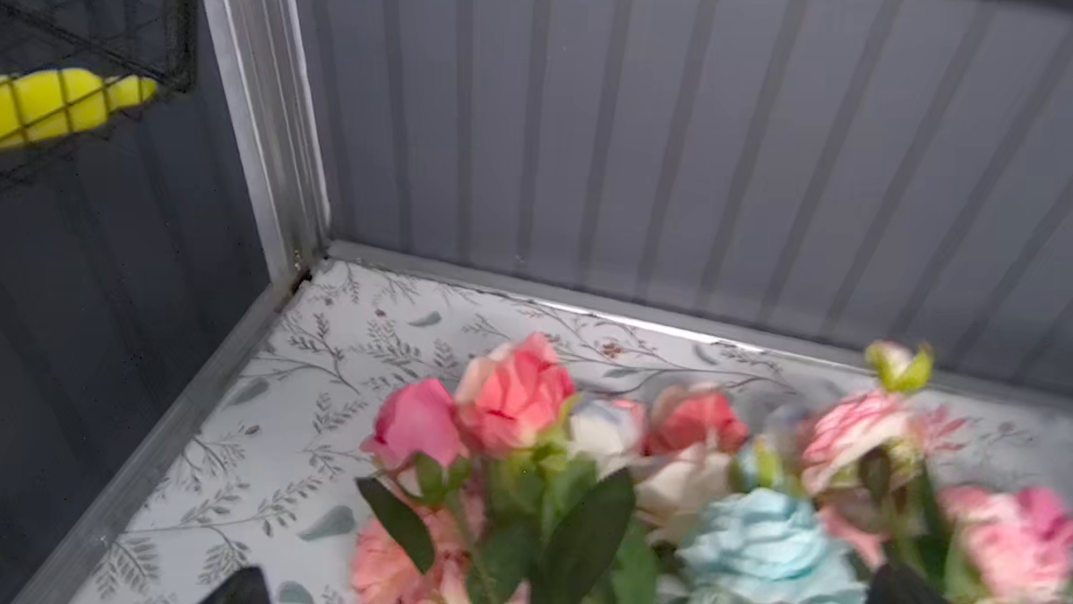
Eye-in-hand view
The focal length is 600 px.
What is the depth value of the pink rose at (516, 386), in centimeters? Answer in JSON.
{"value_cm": 32.2}
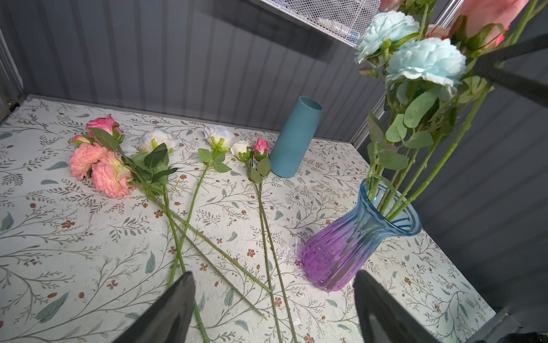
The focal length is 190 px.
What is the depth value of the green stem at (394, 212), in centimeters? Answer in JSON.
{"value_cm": 30.2}
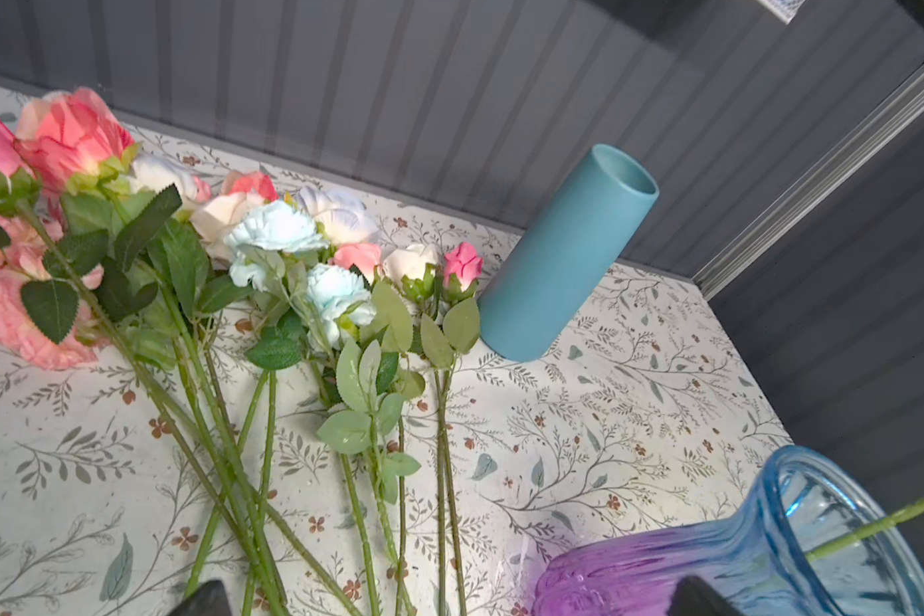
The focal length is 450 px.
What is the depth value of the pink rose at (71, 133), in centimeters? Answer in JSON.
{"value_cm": 30.7}
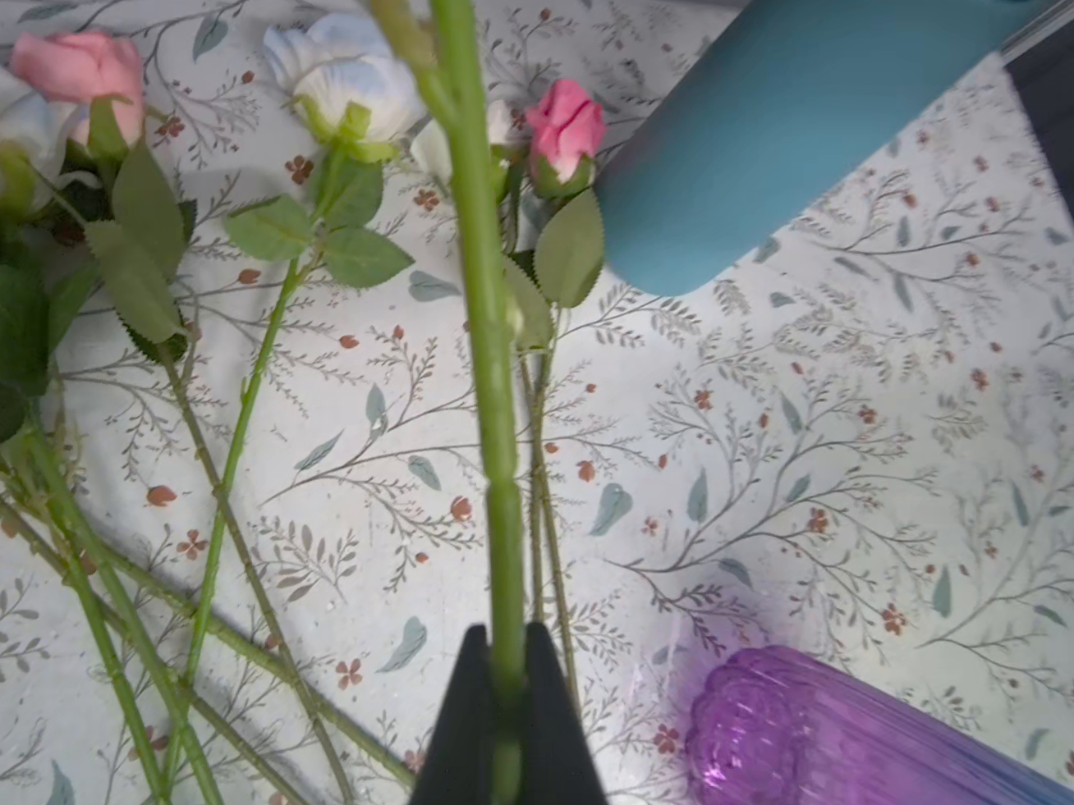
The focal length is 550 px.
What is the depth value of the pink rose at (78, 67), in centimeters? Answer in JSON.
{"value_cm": 25.7}
